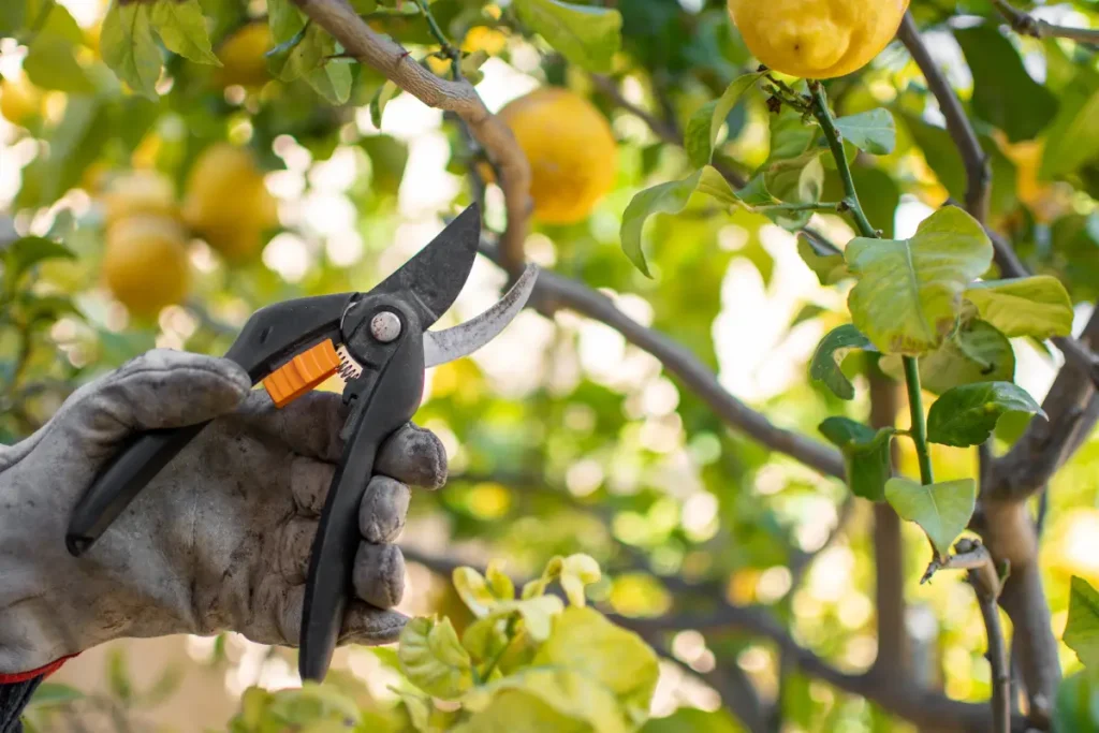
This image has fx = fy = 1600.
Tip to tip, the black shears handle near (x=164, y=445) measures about 14.0cm.
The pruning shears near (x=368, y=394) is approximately 6.7cm in width.
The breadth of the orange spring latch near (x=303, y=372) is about 1.3cm.
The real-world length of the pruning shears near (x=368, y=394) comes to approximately 19.9cm.
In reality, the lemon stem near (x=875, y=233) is 0.5cm wide.
